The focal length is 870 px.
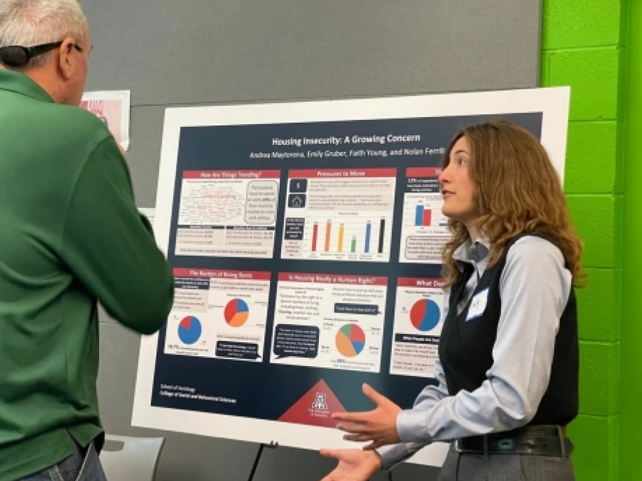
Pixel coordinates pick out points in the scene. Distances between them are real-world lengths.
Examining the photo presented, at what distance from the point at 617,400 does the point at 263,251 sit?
3.72ft

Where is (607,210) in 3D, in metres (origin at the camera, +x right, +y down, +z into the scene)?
(0.83, -0.09, 2.53)

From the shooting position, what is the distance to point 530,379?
1.69 m

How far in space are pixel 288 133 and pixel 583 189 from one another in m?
0.88

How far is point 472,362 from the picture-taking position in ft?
6.02

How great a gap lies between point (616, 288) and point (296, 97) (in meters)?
1.26

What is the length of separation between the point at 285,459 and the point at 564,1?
177cm

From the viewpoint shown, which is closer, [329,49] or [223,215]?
[223,215]

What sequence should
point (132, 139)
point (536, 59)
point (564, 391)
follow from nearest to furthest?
point (564, 391) → point (536, 59) → point (132, 139)

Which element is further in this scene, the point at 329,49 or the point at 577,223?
the point at 329,49

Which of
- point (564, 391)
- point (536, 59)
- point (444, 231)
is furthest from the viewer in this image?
point (536, 59)

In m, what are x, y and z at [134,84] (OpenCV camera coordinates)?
(-0.73, -0.61, 3.40)

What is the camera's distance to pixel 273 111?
99.8 inches

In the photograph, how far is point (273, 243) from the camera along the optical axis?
96.9 inches

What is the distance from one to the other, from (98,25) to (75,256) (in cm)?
222

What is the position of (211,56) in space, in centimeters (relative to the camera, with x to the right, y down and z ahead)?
(-41, -69, 325)

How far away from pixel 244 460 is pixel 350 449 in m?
1.14

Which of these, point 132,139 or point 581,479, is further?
point 132,139

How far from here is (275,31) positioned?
10.3 ft

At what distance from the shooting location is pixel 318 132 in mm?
2456

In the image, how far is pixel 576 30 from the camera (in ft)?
8.59

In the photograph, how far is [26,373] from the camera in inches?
56.9

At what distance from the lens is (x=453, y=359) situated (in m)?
1.89
